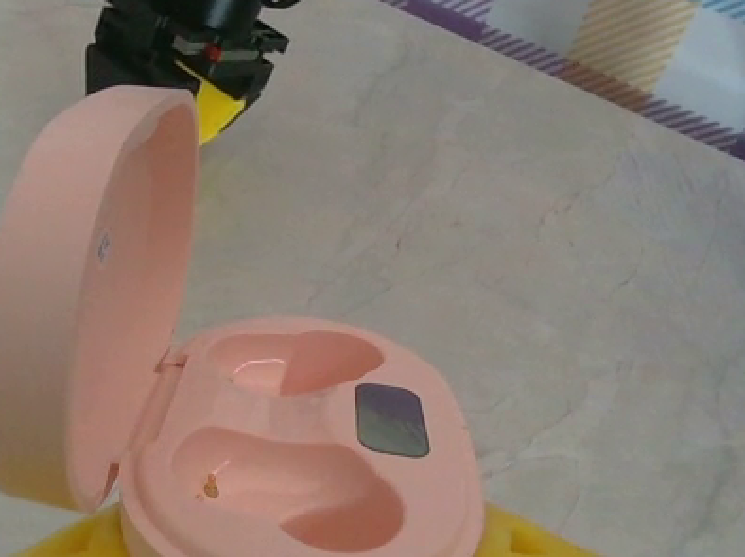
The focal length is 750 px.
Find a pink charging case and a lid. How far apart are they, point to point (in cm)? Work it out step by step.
Pink charging case: at (305, 486), depth ≈ 8.0 cm
Lid: at (78, 316), depth ≈ 7.1 cm
Gap across the image ≈ 2.9 cm
Depth gap = 8.0 − 7.1 = 0.9 cm
Straight-line distance = √(gap across the image² + depth gap²) = √(2.9² + 0.9²) = 3.0 cm
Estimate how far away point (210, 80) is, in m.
0.414
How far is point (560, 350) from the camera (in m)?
0.421
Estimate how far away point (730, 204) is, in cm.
56.2
